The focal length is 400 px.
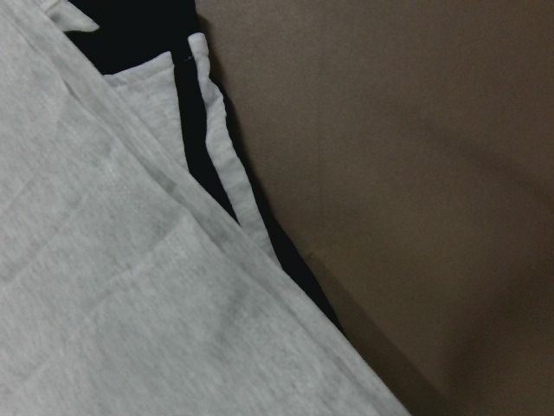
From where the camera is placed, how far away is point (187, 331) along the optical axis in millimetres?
161

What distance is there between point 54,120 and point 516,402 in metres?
0.219

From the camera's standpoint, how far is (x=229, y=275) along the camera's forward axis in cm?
15.6

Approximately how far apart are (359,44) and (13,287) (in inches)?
7.30

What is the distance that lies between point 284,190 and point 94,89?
97mm

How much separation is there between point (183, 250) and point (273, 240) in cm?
3.7

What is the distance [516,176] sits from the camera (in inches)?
5.63

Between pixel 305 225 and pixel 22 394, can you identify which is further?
pixel 22 394

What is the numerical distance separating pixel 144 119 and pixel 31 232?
0.245 ft

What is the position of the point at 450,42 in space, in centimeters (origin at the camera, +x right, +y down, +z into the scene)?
(6.5, -6.1, 15.0)

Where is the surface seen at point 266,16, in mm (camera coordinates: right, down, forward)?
(-5, -79, 166)

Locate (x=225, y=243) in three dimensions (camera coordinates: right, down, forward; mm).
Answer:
(-21, 14, 159)

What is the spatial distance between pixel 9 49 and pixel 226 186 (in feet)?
0.427

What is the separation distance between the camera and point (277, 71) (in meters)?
0.164

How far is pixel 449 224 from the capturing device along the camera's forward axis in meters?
0.147

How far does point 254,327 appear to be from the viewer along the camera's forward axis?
0.154 m

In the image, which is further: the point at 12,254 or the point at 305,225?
the point at 12,254

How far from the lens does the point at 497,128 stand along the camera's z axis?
14.5 cm

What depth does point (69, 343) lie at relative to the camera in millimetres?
175

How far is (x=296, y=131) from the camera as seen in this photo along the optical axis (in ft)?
0.528

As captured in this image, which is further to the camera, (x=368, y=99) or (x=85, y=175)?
(x=85, y=175)
